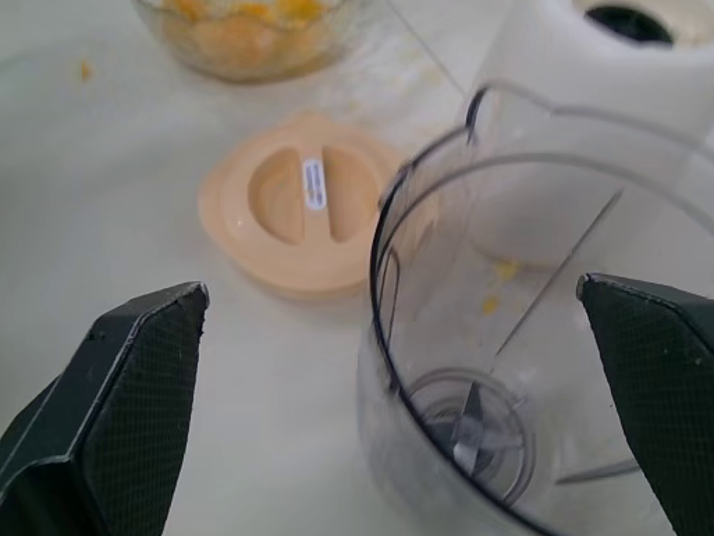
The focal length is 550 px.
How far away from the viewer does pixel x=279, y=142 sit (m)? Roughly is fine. It's 0.34 meters away.
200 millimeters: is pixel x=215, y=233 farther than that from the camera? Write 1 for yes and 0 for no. 1
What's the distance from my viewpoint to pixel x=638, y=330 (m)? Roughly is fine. Pixel x=638, y=330 sits about 0.08 meters away.
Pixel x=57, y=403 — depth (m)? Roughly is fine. Somewhere near 0.06 meters.
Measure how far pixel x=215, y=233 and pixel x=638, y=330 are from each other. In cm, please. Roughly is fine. roughly 26 centimeters
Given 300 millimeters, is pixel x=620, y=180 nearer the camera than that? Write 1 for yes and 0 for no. 1
